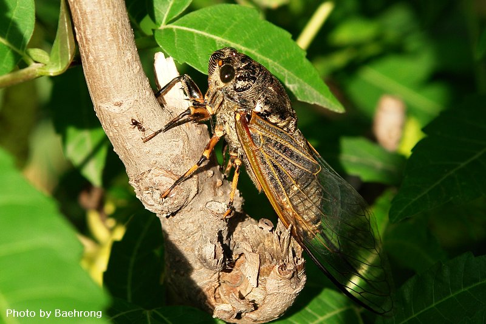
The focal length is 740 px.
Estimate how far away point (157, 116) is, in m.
0.140
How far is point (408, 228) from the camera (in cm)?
18.6
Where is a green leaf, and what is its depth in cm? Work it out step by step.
Position in the image: (249, 42)
Edges: (164, 26), (342, 108)
Apparent span = √((342 - 164)² + (108 - 26)²) = 196 px
Real span ≈ 4.2 cm
Distance = focal length × real span / apparent span = 740 × 4.2 / 196 = 15.9 cm
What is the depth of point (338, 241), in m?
0.170
